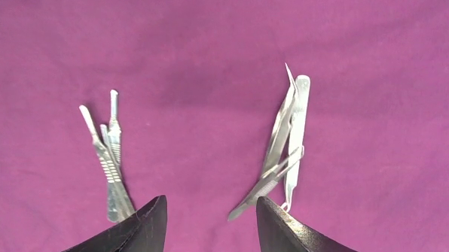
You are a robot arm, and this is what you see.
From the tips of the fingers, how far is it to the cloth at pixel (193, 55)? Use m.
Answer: 0.098
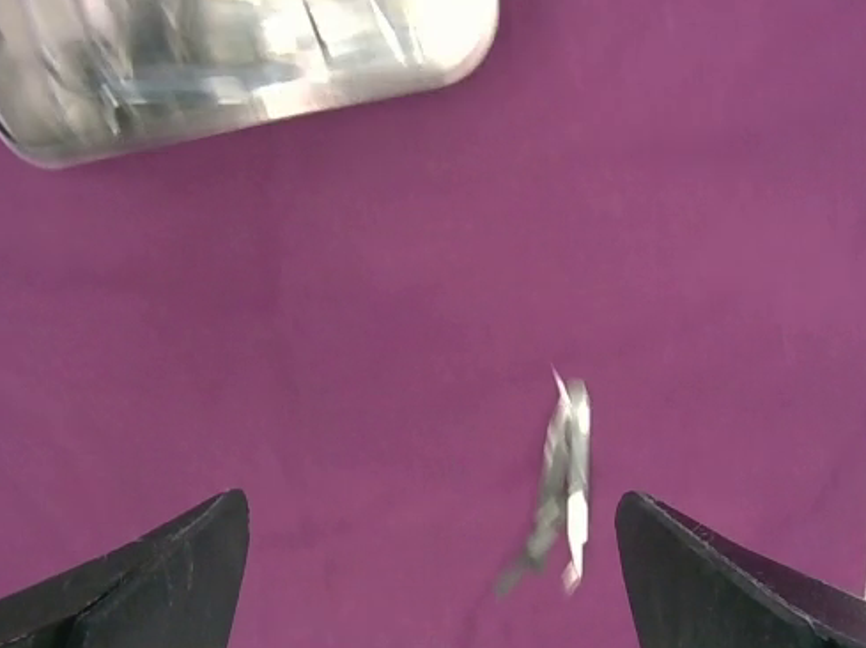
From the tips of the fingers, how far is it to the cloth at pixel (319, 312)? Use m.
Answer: 0.241
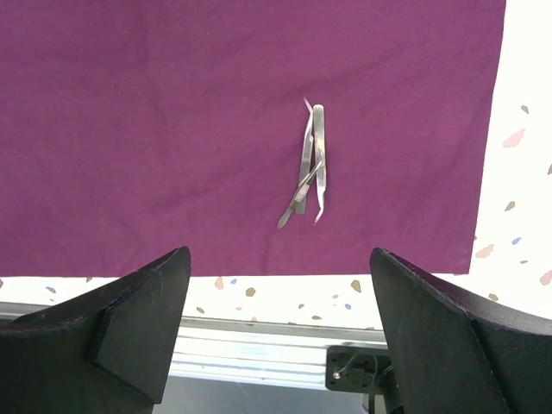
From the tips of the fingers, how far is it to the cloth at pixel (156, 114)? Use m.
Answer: 0.254
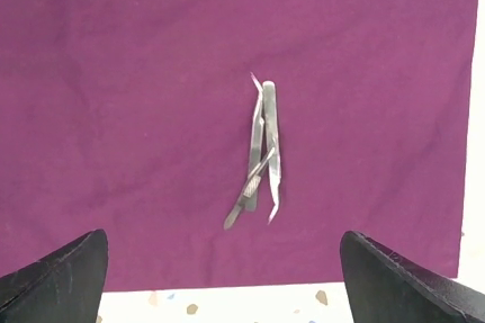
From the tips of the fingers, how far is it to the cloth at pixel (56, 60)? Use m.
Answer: 0.280
